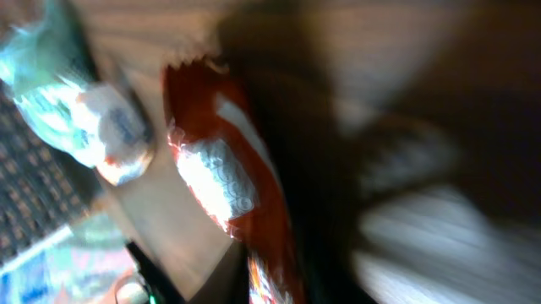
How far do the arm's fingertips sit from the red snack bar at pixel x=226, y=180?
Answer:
1.4 in
